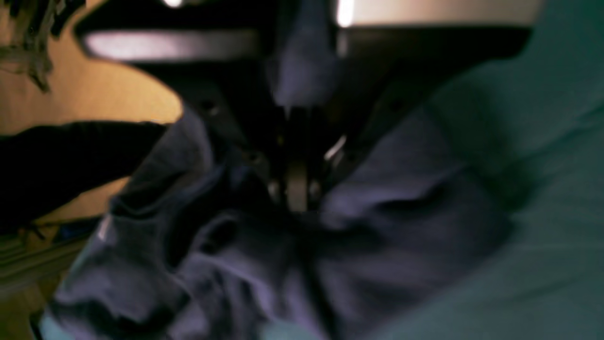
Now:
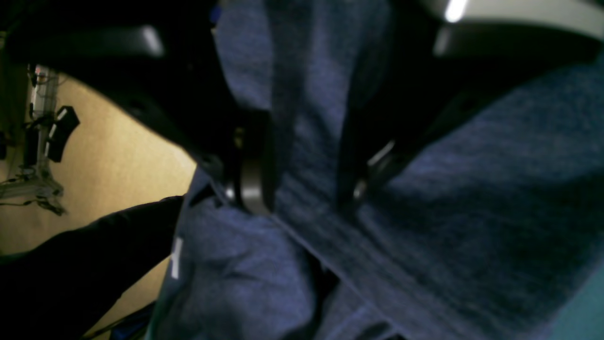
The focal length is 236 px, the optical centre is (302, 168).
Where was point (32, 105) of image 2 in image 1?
out of view
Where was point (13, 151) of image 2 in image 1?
[24, 14]
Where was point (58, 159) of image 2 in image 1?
[57, 37]
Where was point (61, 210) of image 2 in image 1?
[46, 88]
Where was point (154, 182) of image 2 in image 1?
[138, 98]
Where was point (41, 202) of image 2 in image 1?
[31, 75]
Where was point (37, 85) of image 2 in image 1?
out of view
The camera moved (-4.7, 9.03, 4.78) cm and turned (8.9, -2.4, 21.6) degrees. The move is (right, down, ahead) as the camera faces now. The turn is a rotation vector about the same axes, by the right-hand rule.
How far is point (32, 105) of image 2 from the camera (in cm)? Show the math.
Same point in image 1: out of view, so can't triangulate
Depth by eye: about 141.2 cm
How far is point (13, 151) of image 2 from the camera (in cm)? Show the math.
Same point in image 1: (24, 14)
Lens distortion: too large to triangulate
Depth by eye: about 161.3 cm
